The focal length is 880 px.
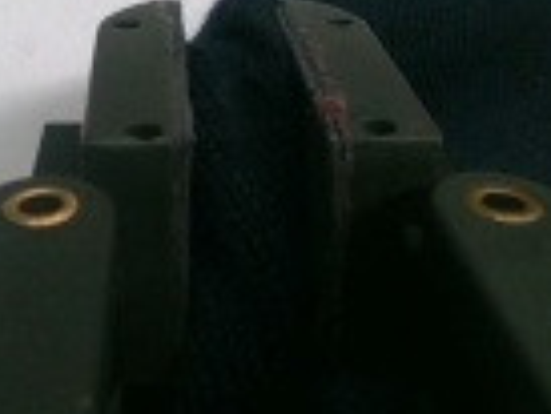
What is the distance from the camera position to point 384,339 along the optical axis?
93 millimetres

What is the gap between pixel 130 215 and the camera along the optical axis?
84 mm

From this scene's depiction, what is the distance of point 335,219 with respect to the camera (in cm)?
8.8

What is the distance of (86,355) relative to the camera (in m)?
0.060

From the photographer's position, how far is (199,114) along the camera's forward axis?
0.333 feet

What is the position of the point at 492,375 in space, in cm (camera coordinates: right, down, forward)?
(1.6, 1.2, 6.7)

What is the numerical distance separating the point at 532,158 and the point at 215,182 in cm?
7.0

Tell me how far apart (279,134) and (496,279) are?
38mm

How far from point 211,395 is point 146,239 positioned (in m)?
0.018

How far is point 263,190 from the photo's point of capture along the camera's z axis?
0.324 ft

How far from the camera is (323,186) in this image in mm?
91

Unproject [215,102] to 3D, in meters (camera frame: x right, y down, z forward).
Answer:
(-0.007, -0.012, 0.103)

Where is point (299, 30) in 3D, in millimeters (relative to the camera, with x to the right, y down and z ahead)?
(3, -22, 108)

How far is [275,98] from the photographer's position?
0.105m

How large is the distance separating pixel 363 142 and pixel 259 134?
1.9 centimetres

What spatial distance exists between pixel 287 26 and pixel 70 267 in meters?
0.052

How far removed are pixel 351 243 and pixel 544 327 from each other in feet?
0.087

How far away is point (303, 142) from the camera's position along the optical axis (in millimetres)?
98
